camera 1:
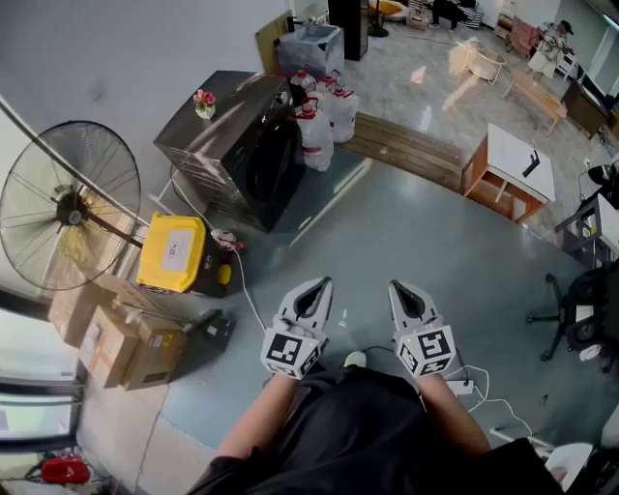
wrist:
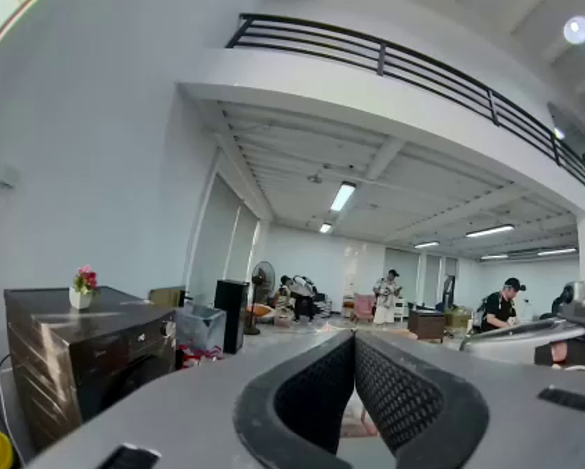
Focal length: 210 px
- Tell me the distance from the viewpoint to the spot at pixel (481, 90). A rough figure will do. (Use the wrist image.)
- 1.6 m
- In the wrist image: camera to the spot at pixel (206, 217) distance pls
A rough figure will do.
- 3.2 m
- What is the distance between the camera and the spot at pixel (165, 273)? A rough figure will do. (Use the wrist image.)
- 2.1 m
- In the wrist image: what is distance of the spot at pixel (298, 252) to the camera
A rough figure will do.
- 6.0 m
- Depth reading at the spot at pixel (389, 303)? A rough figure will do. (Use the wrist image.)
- 4.4 m
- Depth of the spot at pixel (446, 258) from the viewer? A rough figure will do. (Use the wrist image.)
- 5.2 m
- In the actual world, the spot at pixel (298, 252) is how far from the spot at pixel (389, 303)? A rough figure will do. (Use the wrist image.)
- 2.9 m
